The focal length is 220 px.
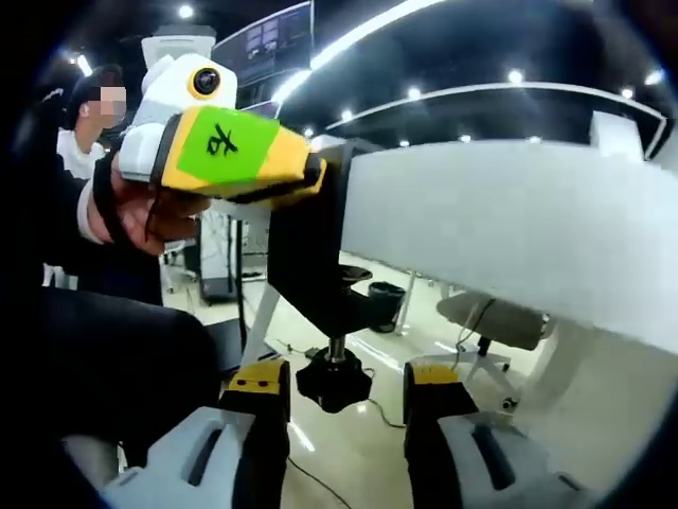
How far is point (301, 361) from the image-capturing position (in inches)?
40.17

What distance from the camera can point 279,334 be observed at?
124.1cm

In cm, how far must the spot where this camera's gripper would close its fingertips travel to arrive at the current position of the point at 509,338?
80.9

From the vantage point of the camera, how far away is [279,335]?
1224mm

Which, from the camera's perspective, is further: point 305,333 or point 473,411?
point 305,333

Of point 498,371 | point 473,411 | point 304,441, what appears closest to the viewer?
point 473,411

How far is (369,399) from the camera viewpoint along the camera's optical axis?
80.7 centimetres

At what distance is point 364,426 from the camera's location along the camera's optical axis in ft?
2.132

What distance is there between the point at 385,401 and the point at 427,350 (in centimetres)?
55.2

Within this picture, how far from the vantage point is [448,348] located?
1.269m

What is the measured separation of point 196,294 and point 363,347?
1388 millimetres

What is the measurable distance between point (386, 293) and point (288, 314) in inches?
27.89

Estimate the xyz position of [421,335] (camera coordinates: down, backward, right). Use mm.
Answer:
(565, -1443, 497)

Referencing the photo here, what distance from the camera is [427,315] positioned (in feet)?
5.922

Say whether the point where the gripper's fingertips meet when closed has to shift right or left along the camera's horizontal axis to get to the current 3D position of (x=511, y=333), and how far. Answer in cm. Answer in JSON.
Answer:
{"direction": "right", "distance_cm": 58.5}

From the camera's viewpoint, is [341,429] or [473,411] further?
[341,429]

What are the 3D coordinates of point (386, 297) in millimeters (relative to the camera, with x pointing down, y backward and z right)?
(271, -1397, 230)

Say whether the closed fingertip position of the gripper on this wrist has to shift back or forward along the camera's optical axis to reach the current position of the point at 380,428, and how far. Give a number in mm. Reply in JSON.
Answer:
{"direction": "forward", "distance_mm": 514}

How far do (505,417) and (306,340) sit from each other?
114.8 cm

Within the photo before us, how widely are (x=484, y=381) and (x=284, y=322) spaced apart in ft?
4.200

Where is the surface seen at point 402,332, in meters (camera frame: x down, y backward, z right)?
(0.539, -1.466, 0.361)

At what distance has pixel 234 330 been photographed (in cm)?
106.1

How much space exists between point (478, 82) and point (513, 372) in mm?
3272

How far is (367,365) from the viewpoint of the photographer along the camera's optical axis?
1065 millimetres

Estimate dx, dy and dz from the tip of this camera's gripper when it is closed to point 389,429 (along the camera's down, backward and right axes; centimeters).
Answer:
(59.6, -50.8, 13.4)

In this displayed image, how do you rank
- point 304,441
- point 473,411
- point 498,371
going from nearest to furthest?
point 473,411 < point 304,441 < point 498,371
